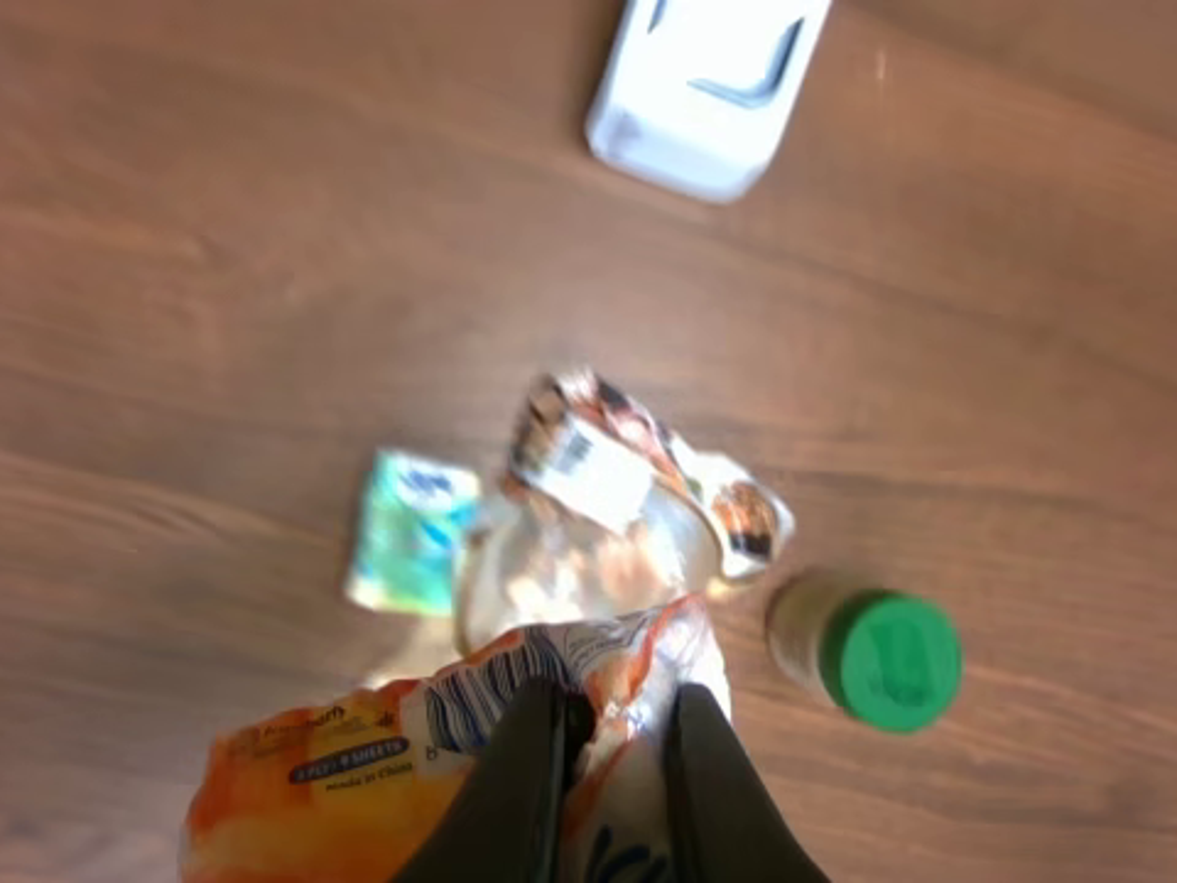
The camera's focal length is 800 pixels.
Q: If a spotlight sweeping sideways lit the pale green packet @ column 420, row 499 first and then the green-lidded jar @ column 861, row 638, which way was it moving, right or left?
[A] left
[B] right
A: B
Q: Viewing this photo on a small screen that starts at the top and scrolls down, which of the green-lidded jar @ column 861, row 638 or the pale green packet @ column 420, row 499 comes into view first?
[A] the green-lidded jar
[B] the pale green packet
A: B
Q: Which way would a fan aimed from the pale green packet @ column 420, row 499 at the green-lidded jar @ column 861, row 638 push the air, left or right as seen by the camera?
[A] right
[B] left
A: A
